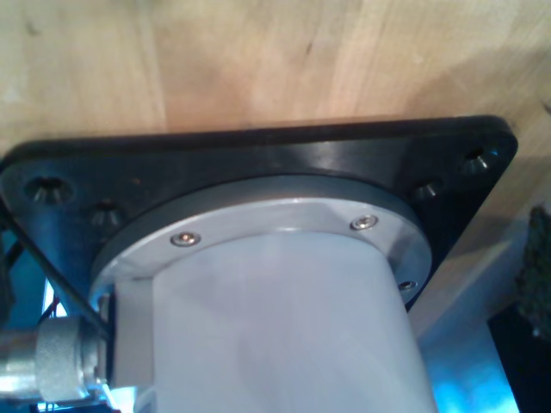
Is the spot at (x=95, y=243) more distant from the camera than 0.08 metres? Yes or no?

Yes

